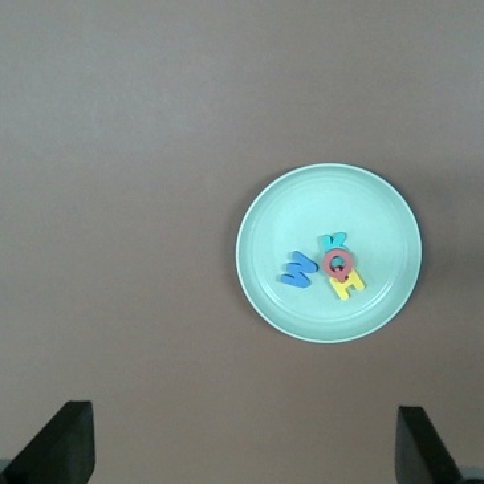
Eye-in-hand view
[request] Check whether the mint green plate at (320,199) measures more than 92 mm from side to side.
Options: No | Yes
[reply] Yes
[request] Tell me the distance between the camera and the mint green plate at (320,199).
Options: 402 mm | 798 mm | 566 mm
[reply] 566 mm
